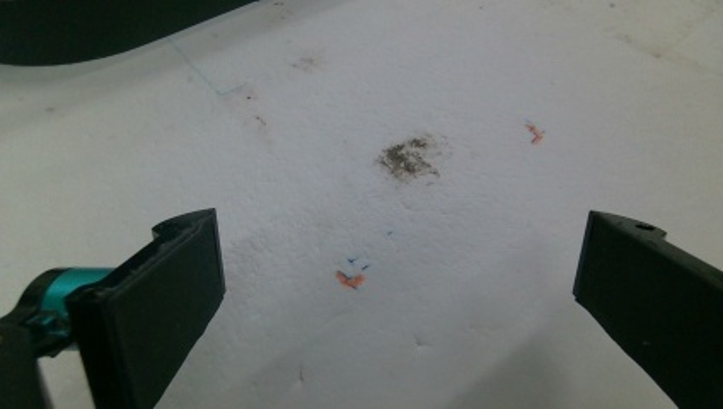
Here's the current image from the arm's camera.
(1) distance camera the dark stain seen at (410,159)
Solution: 15.0 centimetres
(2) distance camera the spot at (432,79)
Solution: 17.6 centimetres
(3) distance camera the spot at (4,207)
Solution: 13.6 centimetres
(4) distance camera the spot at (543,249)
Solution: 13.0 centimetres
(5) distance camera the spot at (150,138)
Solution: 15.5 centimetres
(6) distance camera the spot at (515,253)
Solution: 12.9 centimetres
